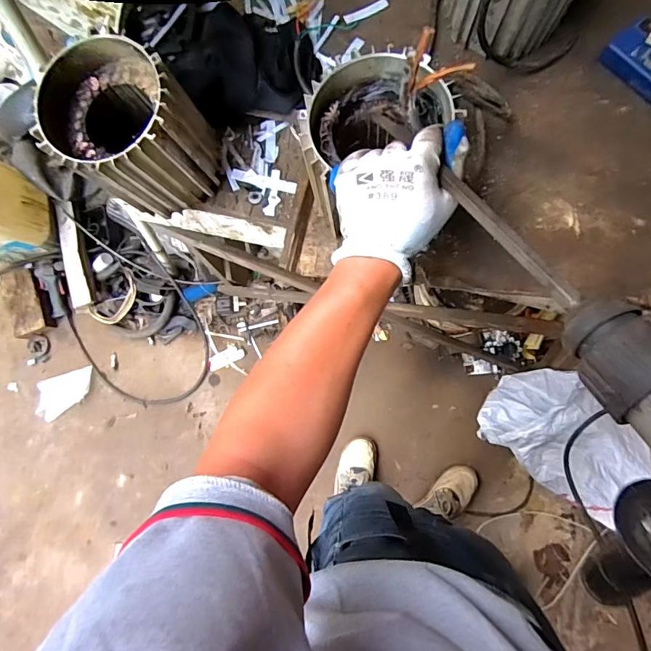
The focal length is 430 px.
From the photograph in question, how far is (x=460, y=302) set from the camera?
3.282ft

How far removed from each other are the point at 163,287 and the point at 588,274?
1066 mm

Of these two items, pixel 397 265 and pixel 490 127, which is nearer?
pixel 397 265

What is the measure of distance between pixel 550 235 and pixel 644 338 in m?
0.326

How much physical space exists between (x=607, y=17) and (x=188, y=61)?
0.500 meters

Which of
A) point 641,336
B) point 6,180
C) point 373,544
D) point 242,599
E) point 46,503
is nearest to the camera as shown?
point 242,599

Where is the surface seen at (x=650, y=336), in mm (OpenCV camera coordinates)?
(162, 6, 216)

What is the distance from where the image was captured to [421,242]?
0.361 meters

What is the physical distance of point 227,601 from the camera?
0.606 ft

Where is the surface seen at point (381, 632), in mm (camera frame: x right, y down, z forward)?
(42, 229, 322)

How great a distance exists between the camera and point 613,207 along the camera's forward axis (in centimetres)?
50.5

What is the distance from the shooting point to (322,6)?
539mm

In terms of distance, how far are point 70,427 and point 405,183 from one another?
4.422 feet

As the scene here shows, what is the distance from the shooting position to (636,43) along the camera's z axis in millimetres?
485

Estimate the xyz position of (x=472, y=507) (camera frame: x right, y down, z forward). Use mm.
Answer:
(410, 508, 1204)

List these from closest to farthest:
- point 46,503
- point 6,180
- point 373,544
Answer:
1. point 373,544
2. point 6,180
3. point 46,503

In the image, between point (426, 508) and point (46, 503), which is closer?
point (426, 508)

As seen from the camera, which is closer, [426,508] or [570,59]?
[570,59]

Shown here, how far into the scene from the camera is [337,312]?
0.342m

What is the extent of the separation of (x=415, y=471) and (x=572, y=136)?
3.153 ft

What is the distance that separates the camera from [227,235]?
2.040 ft

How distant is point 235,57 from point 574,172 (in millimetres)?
411

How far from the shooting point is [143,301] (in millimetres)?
1286
